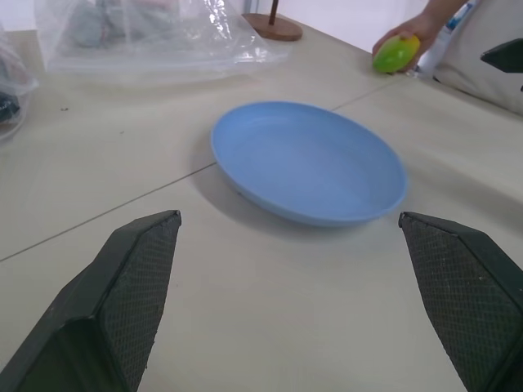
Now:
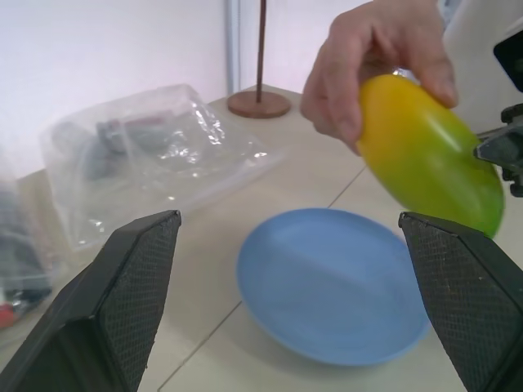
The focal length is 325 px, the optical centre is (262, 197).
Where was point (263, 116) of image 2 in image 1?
[272, 39]
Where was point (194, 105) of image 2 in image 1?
out of view
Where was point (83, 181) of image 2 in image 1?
[74, 46]
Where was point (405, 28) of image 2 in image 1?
out of view
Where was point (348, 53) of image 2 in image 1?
out of view
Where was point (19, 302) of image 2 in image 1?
out of view
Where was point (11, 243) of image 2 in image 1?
out of view
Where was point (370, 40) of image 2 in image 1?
out of view
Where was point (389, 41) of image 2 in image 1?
out of view
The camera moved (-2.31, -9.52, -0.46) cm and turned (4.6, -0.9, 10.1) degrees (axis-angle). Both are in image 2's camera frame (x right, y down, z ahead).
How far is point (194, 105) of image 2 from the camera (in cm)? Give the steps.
Same point in image 1: out of view, so can't triangulate
Depth by eye ≈ 49.4 cm
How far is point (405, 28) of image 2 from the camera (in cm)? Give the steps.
Same point in image 1: out of view, so can't triangulate
Depth by eye ≈ 20.5 cm
